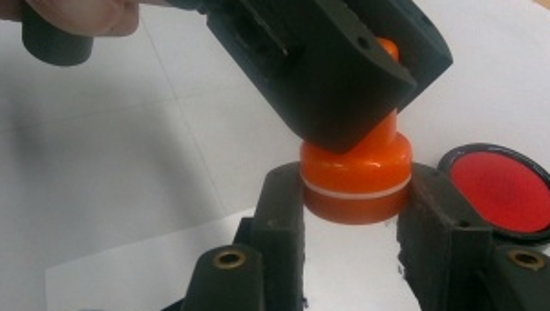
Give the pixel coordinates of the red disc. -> (505, 191)
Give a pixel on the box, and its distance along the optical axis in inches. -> not found
